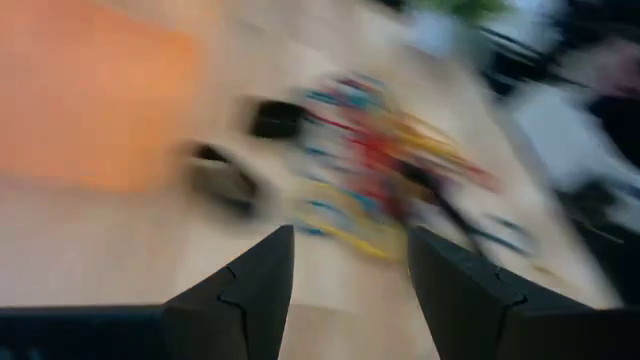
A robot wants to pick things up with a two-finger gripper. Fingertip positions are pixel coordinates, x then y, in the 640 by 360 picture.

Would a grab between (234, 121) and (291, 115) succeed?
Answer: No

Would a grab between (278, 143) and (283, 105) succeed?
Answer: Yes

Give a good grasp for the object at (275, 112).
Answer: [[271, 149], [274, 96]]

